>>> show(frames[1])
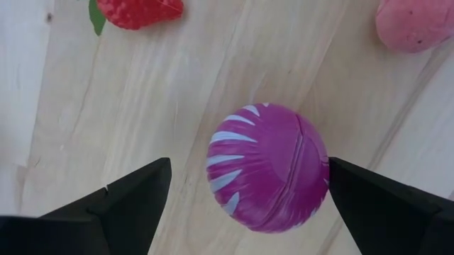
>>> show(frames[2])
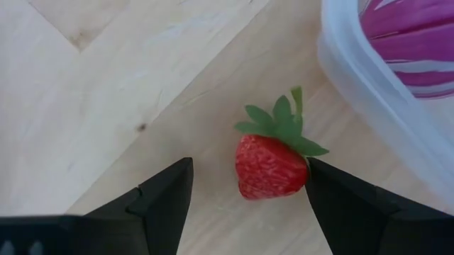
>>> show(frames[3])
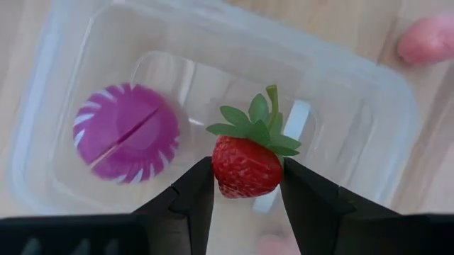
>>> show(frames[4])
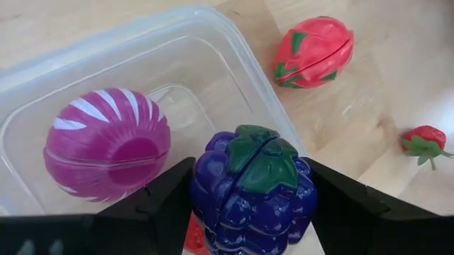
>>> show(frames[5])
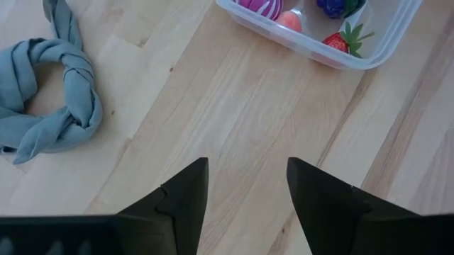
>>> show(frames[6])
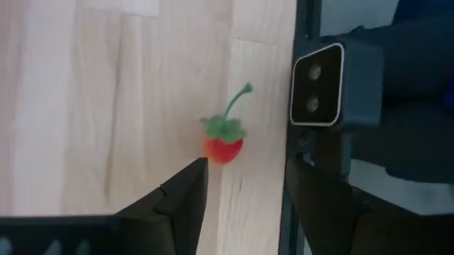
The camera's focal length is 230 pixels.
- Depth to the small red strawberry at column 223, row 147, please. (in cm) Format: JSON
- {"answer_cm": 13.7}
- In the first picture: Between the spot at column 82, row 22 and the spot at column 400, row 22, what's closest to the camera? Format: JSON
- {"answer": "spot at column 400, row 22"}
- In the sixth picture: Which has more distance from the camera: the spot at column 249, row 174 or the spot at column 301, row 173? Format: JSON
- {"answer": "spot at column 249, row 174"}
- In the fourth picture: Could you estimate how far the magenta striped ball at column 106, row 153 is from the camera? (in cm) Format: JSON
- {"answer_cm": 9.4}
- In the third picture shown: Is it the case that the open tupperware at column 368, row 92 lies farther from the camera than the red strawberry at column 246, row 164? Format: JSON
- {"answer": true}
